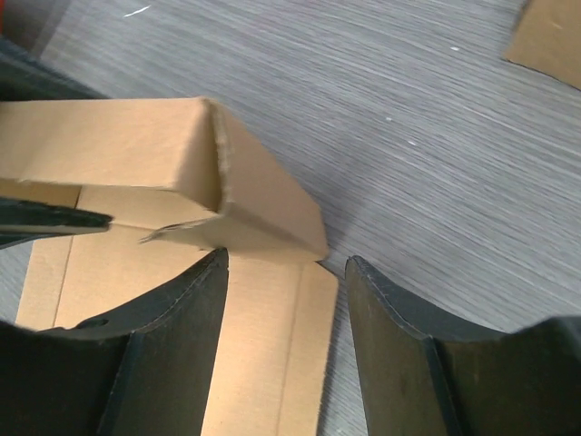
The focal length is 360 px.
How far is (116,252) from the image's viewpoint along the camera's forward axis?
26.1cm

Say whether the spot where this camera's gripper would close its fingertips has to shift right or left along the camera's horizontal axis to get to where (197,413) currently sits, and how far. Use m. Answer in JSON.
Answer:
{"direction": "left", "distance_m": 0.026}

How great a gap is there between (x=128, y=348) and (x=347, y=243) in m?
0.167

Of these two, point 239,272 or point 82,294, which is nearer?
point 239,272

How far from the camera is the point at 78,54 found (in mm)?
311

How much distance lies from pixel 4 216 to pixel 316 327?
0.528ft

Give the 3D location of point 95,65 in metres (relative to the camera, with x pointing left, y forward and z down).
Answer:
(0.169, 0.302, -0.130)

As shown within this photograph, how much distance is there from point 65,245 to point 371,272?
0.259 meters

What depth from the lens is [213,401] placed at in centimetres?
22.4

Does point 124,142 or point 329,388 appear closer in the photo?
point 124,142

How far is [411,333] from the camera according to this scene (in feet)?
0.230

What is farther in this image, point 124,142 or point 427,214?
point 427,214

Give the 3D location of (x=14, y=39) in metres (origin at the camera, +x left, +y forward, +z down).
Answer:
(0.267, 0.339, -0.171)

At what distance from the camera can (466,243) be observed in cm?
19.7

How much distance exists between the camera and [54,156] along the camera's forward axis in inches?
4.29

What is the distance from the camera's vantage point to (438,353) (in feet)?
0.190

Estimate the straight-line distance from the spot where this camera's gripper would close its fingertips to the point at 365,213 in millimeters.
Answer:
84

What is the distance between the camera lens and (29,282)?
0.936ft

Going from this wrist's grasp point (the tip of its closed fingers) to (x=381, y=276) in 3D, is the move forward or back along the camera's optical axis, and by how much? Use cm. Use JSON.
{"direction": "back", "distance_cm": 3.4}

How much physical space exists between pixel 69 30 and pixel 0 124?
0.846 ft

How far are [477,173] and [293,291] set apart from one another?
12.8 cm

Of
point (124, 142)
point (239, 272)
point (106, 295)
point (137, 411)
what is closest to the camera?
point (137, 411)

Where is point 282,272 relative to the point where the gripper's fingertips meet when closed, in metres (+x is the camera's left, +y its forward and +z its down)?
(0.003, 0.076, 0.017)

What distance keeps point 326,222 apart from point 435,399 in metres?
0.162

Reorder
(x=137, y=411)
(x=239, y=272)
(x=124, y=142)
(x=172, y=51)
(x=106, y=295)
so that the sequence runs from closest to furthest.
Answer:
1. (x=137, y=411)
2. (x=124, y=142)
3. (x=239, y=272)
4. (x=106, y=295)
5. (x=172, y=51)

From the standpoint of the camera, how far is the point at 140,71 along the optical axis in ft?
0.940

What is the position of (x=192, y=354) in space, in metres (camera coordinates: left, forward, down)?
(0.028, 0.100, 0.039)
